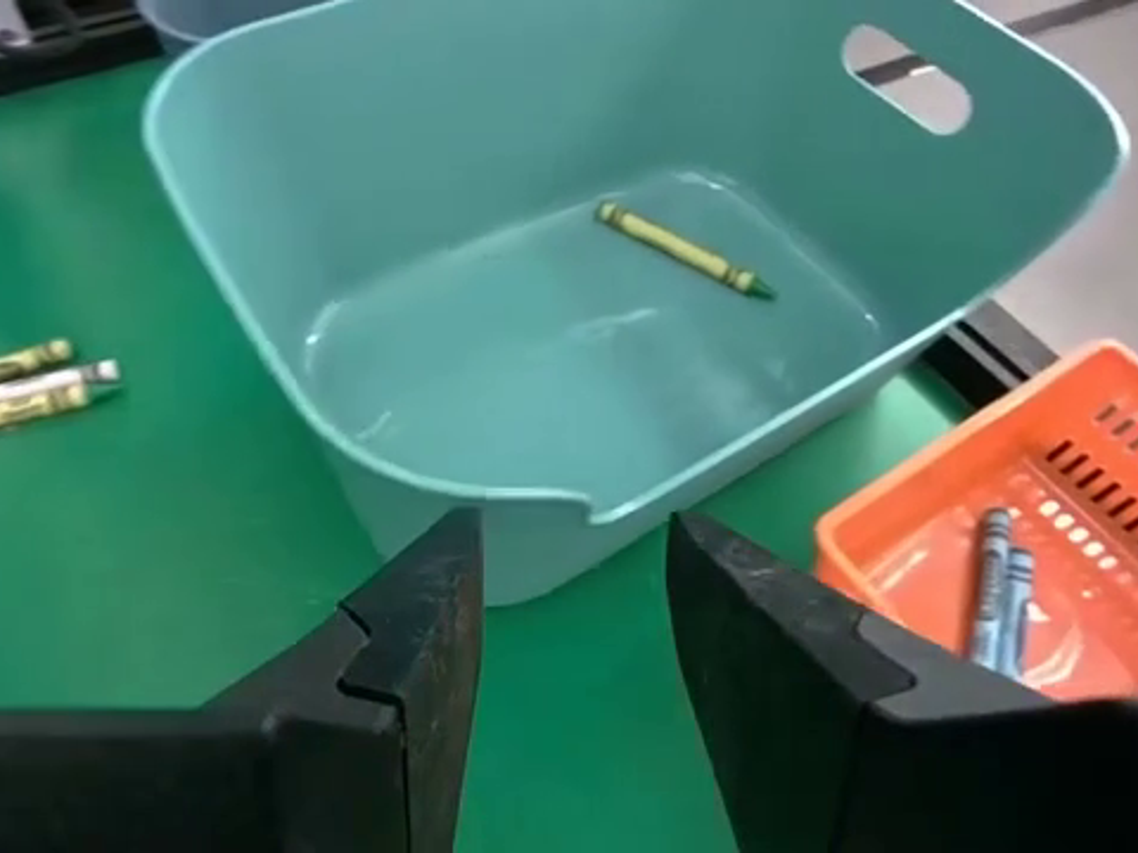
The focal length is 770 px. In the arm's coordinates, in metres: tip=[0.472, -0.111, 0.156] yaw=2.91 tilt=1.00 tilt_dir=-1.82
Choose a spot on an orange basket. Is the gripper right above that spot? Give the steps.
Orange basket: pixel (1132, 484)
Going straight down, the gripper lands at: (541, 784)
Gap right in the picture ≈ 0.219 m
Gap up in the picture ≈ 0.099 m
Picture right, in the arm's axes = (cos(yaw), sin(yaw)) = (cos(2.91), sin(2.91)) = (-0.973, 0.230)
Picture up, in the arm's axes = (-sin(yaw), cos(yaw)) = (-0.230, -0.973)
Move = gap right × picture right + gap up × picture up = 0.219 × (-0.973, 0.230) + 0.099 × (-0.230, -0.973) = (-0.236, -0.046) m
Target = tip + move = (0.472, -0.111) + (-0.236, -0.046) = (0.236, -0.157) m
Distance to move = √((-0.236)² + (-0.046)²) = 0.240 m
Lined up (within 0.02 m)? 0.240 ≥ 0.02, so no
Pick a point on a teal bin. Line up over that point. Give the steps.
Teal bin: pixel (527, 375)
Going straight down, the gripper lands at: (541, 784)
Gap right in the picture ≈ -0.004 m
Gap up in the picture ≈ 0.152 m
Picture right, in the arm's axes = (cos(yaw), sin(yaw)) = (cos(2.91), sin(2.91)) = (-0.973, 0.230)
Picture up, in the arm's axes = (-sin(yaw), cos(yaw)) = (-0.230, -0.973)
Move = gap right × picture right + gap up × picture up = -0.004 × (-0.973, 0.230) + 0.152 × (-0.230, -0.973) = (-0.031, -0.149) m
Target = tip + move = (0.472, -0.111) + (-0.031, -0.149) = (0.441, -0.260) m
Distance to move = √((-0.031)² + (-0.149)²) = 0.152 m
Lined up already (within 0.02 m)? 0.152 ≥ 0.02, so no
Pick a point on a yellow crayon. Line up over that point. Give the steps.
Yellow crayon: pixel (615, 216)
Going straight down, the gripper lands at: (541, 784)
Gap right in the picture ≈ 0.037 m
Gap up in the picture ≈ 0.243 m
Picture right, in the arm's axes = (cos(yaw), sin(yaw)) = (cos(2.91), sin(2.91)) = (-0.973, 0.230)
Picture up, in the arm's axes = (-sin(yaw), cos(yaw)) = (-0.230, -0.973)
Move = gap right × picture right + gap up × picture up = 0.037 × (-0.973, 0.230) + 0.243 × (-0.230, -0.973) = (-0.092, -0.228) m
Target = tip + move = (0.472, -0.111) + (-0.092, -0.228) = (0.380, -0.339) m
Distance to move = √((-0.092)² + (-0.228)²) = 0.246 m
Lined up already (within 0.02 m)? 0.246 ≥ 0.02, so no
